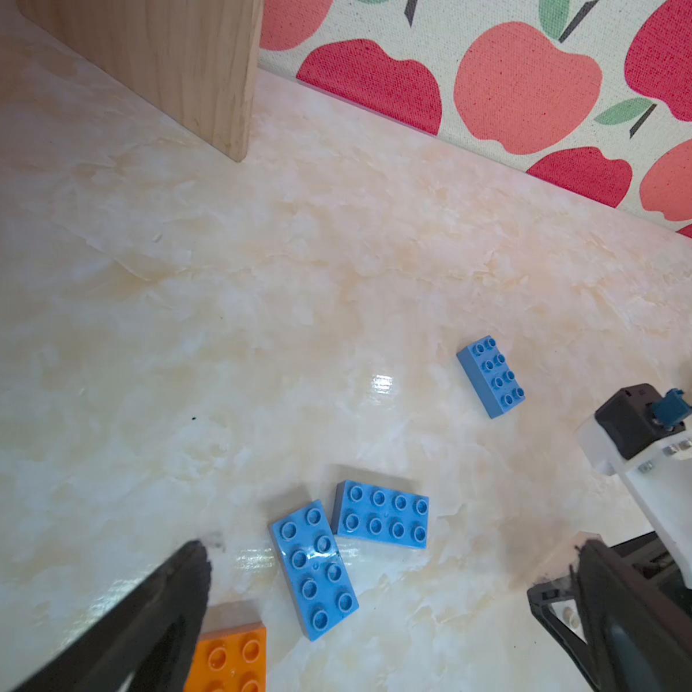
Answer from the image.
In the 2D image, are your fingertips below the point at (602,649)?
No.
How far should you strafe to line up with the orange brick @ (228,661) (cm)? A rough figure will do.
Something like 9 cm to the left.
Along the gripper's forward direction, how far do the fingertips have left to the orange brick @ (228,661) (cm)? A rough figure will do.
About 4 cm along the axis.
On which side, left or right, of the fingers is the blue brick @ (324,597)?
Confirmed: left.
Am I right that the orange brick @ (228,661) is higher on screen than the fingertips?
No.
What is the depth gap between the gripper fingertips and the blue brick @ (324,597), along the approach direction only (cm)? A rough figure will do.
8 cm more.
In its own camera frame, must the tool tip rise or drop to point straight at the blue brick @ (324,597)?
Down in the wrist-cam view.
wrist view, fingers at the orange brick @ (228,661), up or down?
Down, in its own frame.
